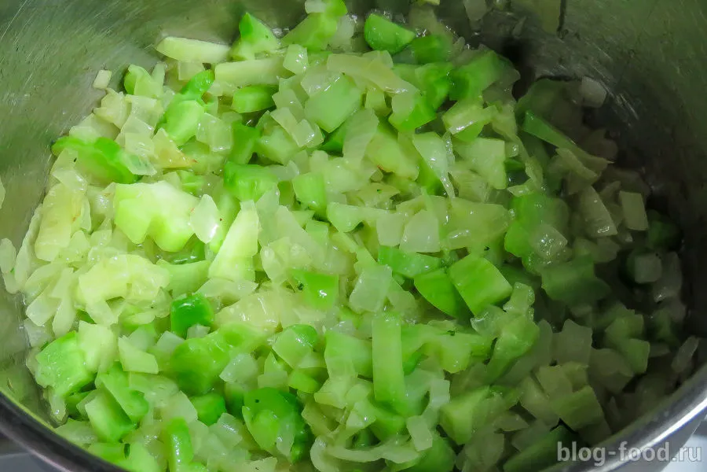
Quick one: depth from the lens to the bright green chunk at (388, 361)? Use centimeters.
24.3

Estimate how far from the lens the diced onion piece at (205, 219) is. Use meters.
0.266

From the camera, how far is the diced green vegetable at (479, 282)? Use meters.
0.256

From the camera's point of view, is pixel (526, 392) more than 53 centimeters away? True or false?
False

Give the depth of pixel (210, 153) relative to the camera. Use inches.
11.2

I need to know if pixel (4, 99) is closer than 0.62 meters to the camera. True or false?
True

